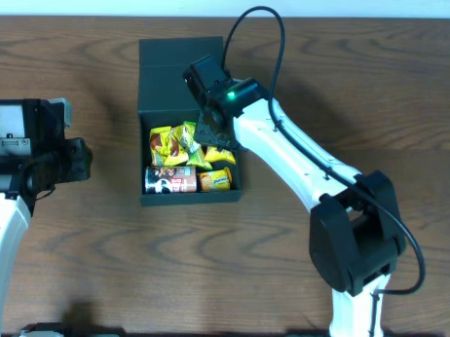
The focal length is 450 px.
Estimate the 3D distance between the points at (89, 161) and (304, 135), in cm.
37.7
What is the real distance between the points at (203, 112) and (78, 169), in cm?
24.4
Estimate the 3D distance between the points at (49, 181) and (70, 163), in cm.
5.7
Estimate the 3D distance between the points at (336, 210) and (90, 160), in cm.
44.4
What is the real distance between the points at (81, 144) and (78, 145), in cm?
0.5
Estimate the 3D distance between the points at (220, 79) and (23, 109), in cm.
28.4
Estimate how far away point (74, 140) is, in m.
0.68
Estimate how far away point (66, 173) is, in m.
0.68
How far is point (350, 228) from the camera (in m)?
0.47
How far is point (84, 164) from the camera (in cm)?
68.1
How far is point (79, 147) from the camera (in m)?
0.68
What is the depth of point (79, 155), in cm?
68.0
